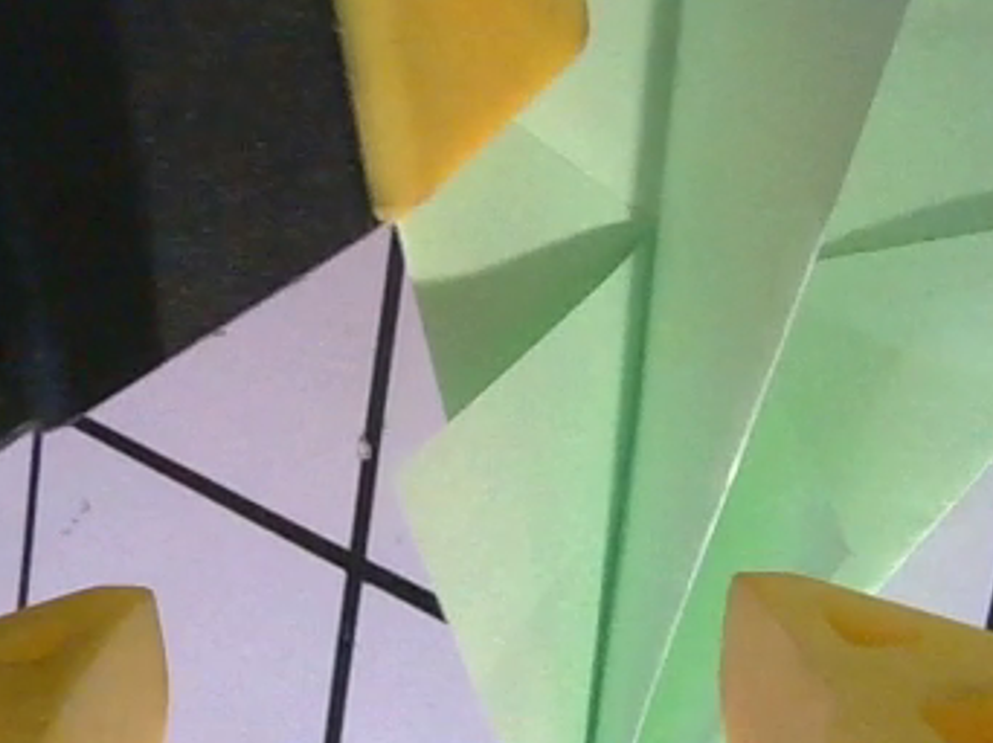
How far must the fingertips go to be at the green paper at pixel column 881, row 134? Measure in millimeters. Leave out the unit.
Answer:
87
